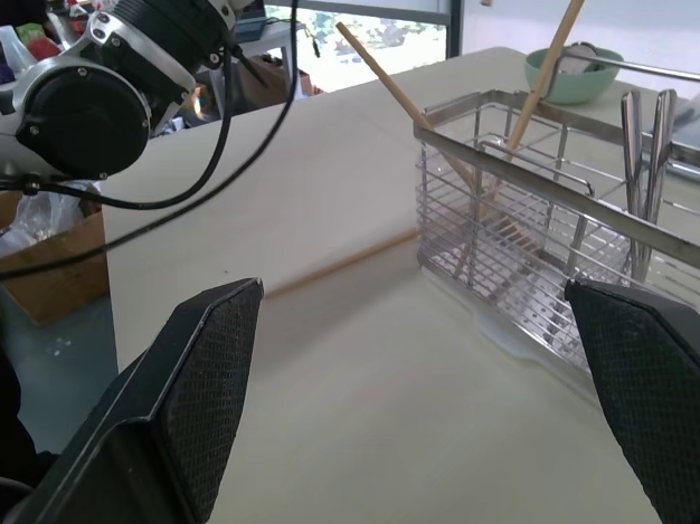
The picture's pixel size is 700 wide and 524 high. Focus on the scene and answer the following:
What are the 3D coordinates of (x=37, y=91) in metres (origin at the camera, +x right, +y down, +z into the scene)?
(-0.163, -0.089, 0.226)

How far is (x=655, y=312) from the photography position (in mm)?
75

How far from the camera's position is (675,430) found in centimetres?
6.7

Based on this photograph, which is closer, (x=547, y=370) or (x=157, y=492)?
(x=157, y=492)

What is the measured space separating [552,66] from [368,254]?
21.3 centimetres

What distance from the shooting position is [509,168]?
9.64 inches

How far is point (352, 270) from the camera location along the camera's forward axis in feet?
1.334

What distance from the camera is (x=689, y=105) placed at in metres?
0.520

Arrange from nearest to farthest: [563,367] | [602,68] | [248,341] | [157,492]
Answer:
[157,492], [248,341], [563,367], [602,68]

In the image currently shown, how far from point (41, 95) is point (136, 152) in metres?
0.053

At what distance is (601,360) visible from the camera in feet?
0.287

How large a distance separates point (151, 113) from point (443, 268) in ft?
0.822

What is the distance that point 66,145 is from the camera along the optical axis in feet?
0.795

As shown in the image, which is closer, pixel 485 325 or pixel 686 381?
pixel 686 381

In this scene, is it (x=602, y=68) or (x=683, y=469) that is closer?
(x=683, y=469)

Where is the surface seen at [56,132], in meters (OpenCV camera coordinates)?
(-0.160, -0.071, 0.237)

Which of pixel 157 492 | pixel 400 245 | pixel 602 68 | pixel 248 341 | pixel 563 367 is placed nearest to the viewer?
pixel 157 492

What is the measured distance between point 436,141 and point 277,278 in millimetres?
193

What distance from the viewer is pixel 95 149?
249mm

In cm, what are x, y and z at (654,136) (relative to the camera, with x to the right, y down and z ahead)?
(16.2, -6.7, 23.3)

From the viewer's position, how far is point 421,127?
0.305m

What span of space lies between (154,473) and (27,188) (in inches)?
10.34
